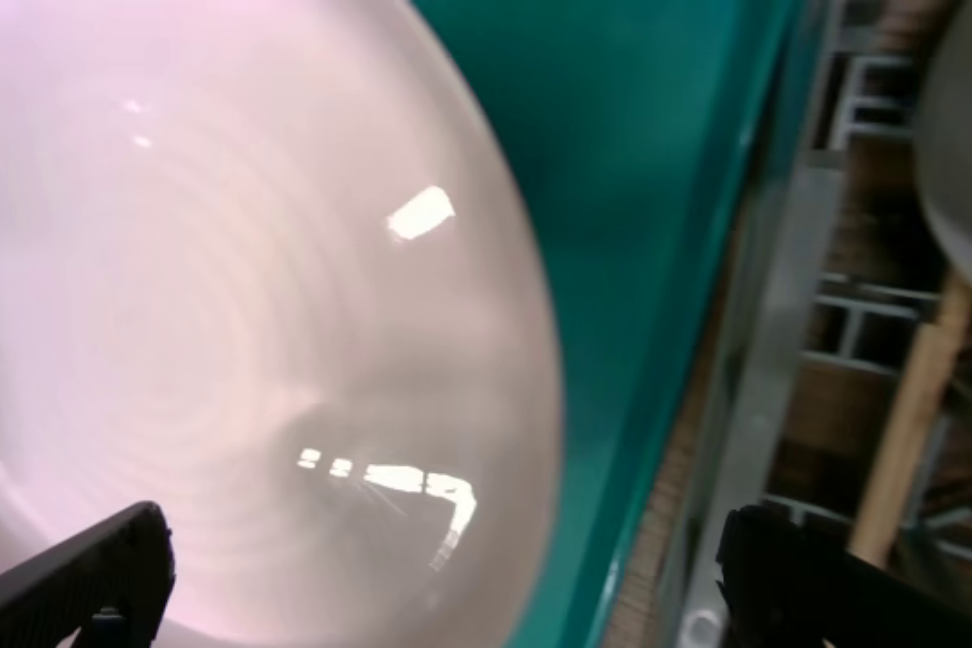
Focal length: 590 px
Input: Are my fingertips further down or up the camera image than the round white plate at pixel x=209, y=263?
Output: Down.
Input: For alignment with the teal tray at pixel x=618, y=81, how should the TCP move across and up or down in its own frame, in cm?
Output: 6.2 cm right / 6.3 cm up.
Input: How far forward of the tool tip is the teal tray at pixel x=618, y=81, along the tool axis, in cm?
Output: ~16.0 cm.
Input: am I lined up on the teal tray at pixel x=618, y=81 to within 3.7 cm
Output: No.
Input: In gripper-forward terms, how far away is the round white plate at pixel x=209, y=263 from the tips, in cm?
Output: ~3.6 cm.
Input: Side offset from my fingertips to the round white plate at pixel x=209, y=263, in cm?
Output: 4.6 cm left.
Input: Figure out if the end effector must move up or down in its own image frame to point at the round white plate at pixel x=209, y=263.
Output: Up.
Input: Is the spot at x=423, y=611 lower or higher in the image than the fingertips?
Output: Lower.
